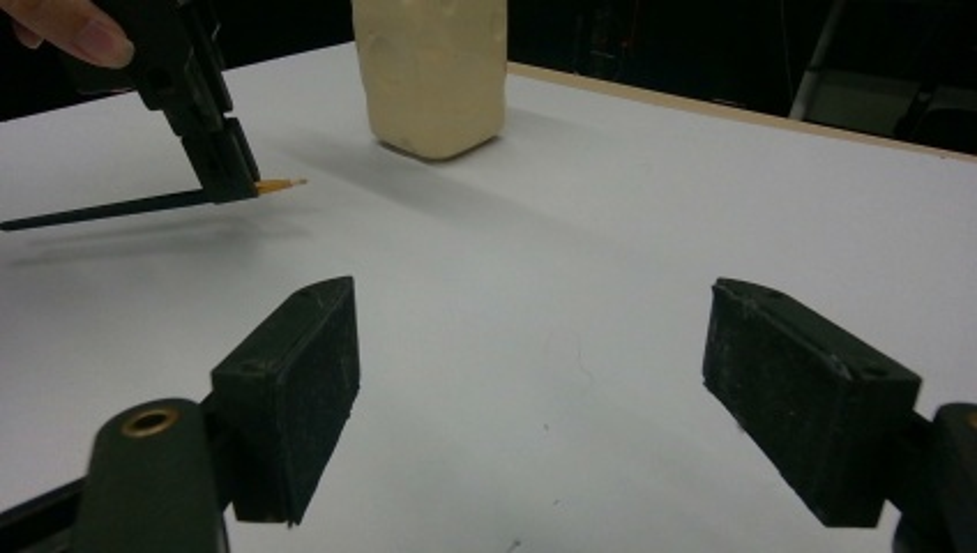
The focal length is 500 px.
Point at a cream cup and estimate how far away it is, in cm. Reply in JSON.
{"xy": [432, 70], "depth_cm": 29.7}
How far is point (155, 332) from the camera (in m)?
0.212
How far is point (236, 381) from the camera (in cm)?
6.5
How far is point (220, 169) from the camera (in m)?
0.246
